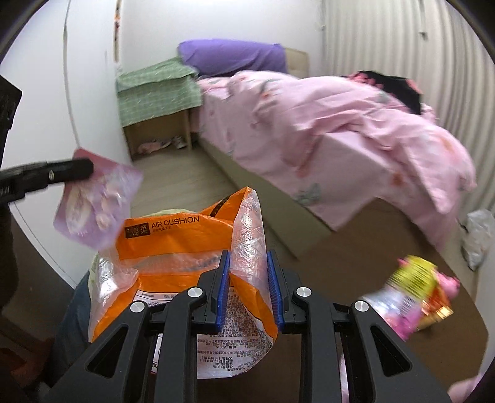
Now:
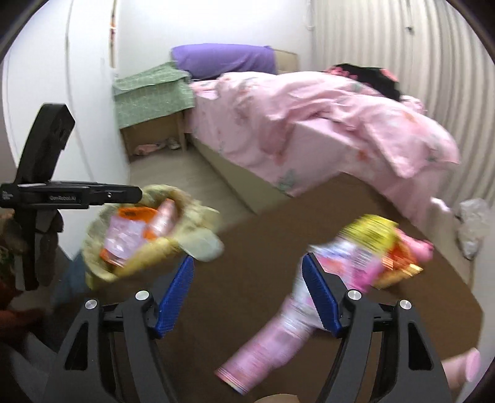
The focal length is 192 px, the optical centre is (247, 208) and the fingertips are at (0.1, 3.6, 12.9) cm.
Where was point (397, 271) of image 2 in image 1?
[432, 314]
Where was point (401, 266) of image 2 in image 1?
[435, 309]
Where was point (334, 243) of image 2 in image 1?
[384, 292]
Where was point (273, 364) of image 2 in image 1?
out of view
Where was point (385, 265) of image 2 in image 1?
[423, 310]
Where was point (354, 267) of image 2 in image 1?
[399, 315]
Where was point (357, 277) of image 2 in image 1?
[401, 325]
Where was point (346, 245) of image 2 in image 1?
[393, 293]
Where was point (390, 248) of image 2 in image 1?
[430, 294]
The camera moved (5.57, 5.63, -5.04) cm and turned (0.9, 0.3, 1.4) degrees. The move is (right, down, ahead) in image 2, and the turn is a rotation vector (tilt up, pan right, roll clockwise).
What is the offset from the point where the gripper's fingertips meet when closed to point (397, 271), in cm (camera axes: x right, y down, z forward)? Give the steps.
Match in image 1: (432, 314)
Lens distortion: too large to triangulate
Depth ≈ 18.1 cm
Right of the camera ≈ 19.3 cm
Down from the camera ≈ 8.0 cm
From the fingertips = (right, down, depth) - fingertips = (19.3, 8.0, 18.1) - (0.1, 3.6, 12.9) = (19.2, 4.4, 5.2) cm
Between the fingers? no
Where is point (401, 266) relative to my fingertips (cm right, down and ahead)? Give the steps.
Match in image 1: (435, 309)
Lens distortion: too large to triangulate
Depth ≈ 18.0 cm
Right of the camera ≈ 19.9 cm
Down from the camera ≈ 7.5 cm
From the fingertips = (right, down, depth) - fingertips = (19.9, 7.5, 18.0) - (0.1, 3.6, 12.9) = (19.8, 3.9, 5.1) cm
Between the fingers? no
